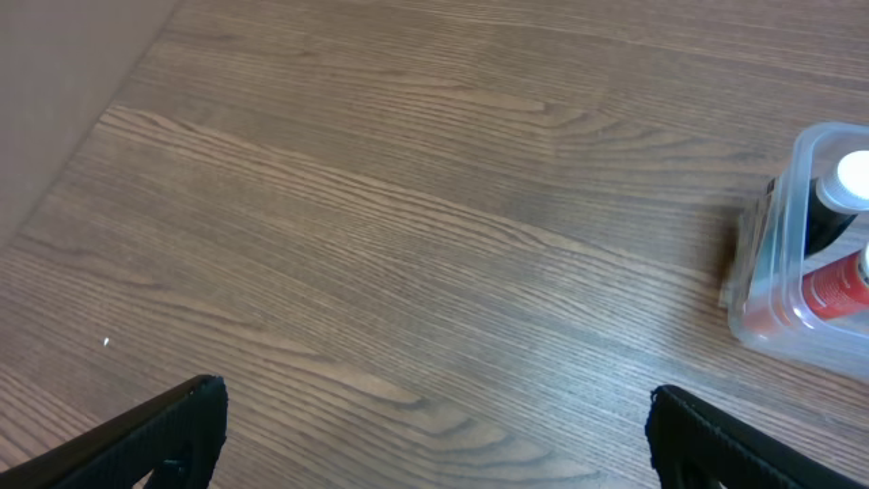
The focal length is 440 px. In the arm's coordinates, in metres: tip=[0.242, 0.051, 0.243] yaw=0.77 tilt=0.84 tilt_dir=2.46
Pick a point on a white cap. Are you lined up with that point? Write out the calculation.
White cap: at (843, 185)
Going straight down, the gripper lands at: (479, 413)
Gap right in the picture: about 0.201 m
Gap up in the picture: about 0.113 m
Picture right, in the arm's axes = (cos(yaw), sin(yaw)) = (cos(0.77), sin(0.77)) = (0.718, 0.696)
Picture up, in the arm's axes = (-sin(yaw), cos(yaw)) = (-0.696, 0.718)
Move = gap right * picture right + gap up * picture up = 0.201 * (0.718, 0.696) + 0.113 * (-0.696, 0.718) = (0.066, 0.221) m
Target = tip + move = (0.242, 0.051) + (0.066, 0.221) = (0.308, 0.272) m
Length of the move = sqrt(0.066^2 + 0.221^2) = 0.231 m
Lined up (within 0.02 m)? 0.231 >= 0.02, so no
